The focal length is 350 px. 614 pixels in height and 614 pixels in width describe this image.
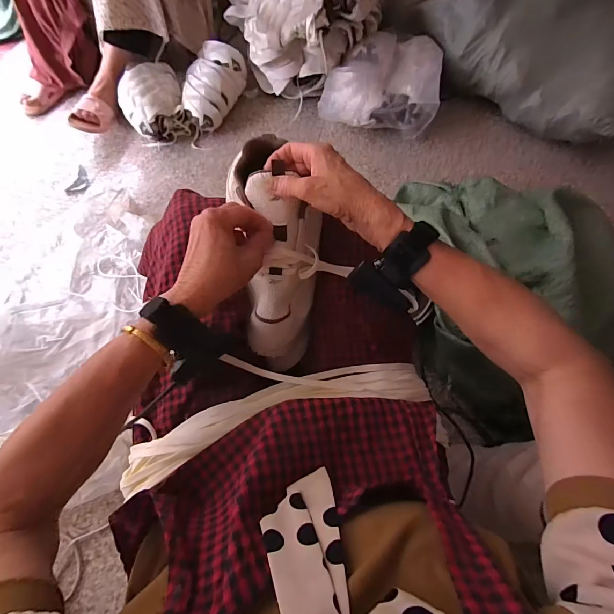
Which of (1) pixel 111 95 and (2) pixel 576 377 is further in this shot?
(1) pixel 111 95

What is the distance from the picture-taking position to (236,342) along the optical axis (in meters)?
0.427

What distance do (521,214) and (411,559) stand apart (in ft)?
2.851

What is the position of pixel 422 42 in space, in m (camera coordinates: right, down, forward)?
(0.370, -0.846, 1.130)

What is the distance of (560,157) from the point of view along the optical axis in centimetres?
114.2

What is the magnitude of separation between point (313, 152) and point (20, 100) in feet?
4.194

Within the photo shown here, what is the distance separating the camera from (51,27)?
104.6cm

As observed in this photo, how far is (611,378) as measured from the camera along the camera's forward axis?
0.885 ft

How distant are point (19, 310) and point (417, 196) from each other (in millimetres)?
1029

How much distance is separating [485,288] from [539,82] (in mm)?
1088

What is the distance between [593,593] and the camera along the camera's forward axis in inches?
7.04

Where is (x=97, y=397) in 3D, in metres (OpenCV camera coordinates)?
(-0.162, 0.070, 0.273)

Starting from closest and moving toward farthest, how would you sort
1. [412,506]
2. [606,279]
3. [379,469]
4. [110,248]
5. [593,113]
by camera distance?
[412,506] → [379,469] → [606,279] → [110,248] → [593,113]

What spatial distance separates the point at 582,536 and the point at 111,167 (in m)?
1.259

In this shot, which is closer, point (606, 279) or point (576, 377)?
point (576, 377)

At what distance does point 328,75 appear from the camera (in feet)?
3.553

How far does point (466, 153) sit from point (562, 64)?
304 mm

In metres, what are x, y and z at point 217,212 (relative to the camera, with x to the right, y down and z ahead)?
(-0.088, -0.093, 0.347)

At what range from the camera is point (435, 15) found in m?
1.115

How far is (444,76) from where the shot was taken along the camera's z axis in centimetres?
116.6

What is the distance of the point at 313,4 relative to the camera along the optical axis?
919 millimetres

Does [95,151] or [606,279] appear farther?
[95,151]

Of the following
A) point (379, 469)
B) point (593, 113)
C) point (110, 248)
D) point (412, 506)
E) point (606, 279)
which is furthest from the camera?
point (593, 113)
